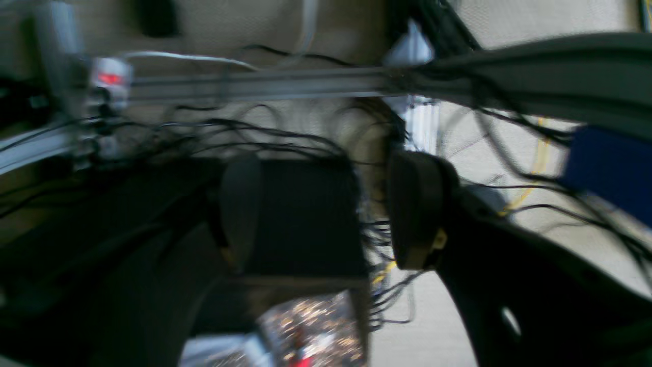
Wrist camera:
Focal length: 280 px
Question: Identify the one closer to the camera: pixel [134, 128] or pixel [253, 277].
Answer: pixel [253, 277]

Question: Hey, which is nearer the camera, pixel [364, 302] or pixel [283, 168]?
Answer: pixel [364, 302]

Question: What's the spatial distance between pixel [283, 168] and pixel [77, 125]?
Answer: 44.9cm

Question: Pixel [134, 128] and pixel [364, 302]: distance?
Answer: 72.7cm

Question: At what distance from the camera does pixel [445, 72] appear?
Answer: 37.4cm

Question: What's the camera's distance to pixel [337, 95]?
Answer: 63.7cm

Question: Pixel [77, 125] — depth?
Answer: 58.7cm

